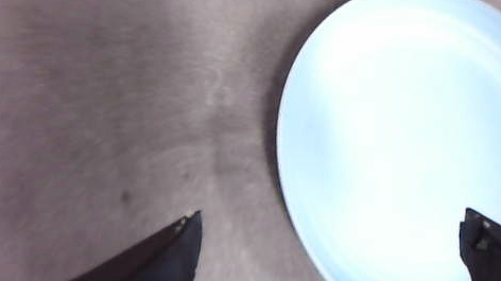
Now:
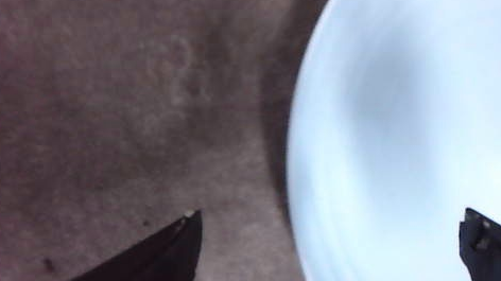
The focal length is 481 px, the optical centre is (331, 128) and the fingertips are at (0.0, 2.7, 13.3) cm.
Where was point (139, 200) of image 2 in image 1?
[183, 160]
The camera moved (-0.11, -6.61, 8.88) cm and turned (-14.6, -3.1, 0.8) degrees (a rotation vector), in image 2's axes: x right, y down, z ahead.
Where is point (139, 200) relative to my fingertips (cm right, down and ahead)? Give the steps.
In image 1: (183, 160)
Lens distortion: small
Corrected for the turn = (183, 160) rotated by (14.6, 3.1, -0.8) degrees = (209, 39)
Shift in y = 39 - 200 = -161 px
Pixels from centre = 39 - 128 = -89 px
Depth = (focal length * move down - pixels from centre * move ahead) / shift = (481 * (-6.61) - (-89) * 8.88) / (-161) = (-3179.41 - (-790.32)) / (-161) = -2389.09 / (-161) = 14.8 cm
Right of the camera = (x - centre x) * depth / focal length = (139 - 331) * 14.8 / 481 = -5.9 cm
Down from the camera = (y - centre y) * depth / focal length = (200 - 128) * 14.8 / 481 = 2.2 cm
From the fingertips = (right, down, depth) - fingertips = (-5.9, 2.2, 14.8) - (0.0, 2.7, 13.3) = (-5.9, -0.5, 1.5) cm
Between the fingers? no
